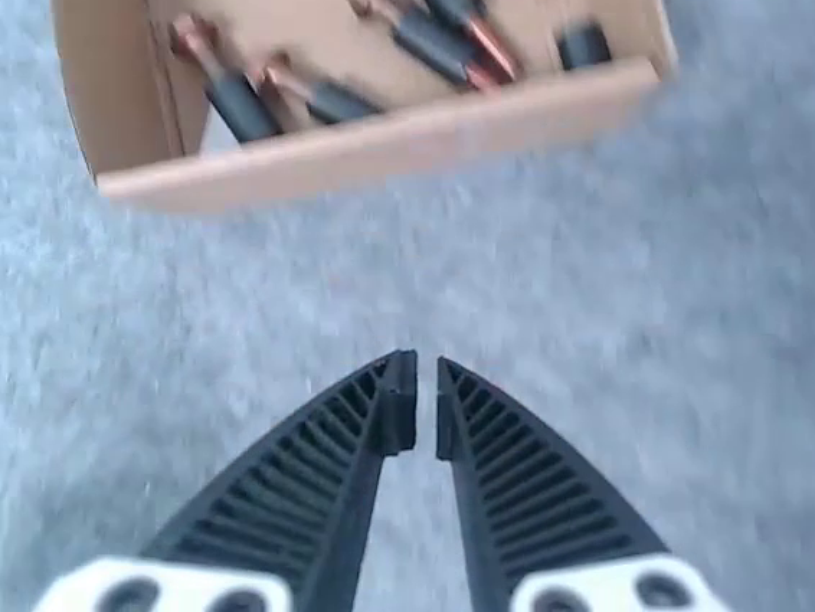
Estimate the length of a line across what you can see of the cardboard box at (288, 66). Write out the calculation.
Actual size: about 20.2 cm
Edges: (62, 66), (674, 66)
Apparent size = 674 - 62 = 612 px
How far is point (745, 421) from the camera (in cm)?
26.0
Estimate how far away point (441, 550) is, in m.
0.266
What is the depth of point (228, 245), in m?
0.278
